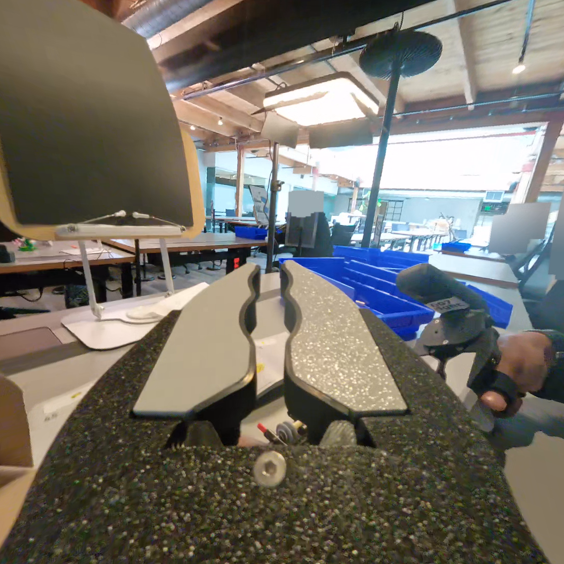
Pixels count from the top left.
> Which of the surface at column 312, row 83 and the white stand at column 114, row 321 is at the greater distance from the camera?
surface at column 312, row 83
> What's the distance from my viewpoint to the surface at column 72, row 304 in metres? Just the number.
2.0
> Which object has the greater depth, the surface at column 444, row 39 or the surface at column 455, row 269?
surface at column 444, row 39
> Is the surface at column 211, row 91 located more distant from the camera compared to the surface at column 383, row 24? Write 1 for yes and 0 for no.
1
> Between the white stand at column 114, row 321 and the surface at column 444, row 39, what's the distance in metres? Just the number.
4.9
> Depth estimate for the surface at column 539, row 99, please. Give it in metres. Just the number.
4.6
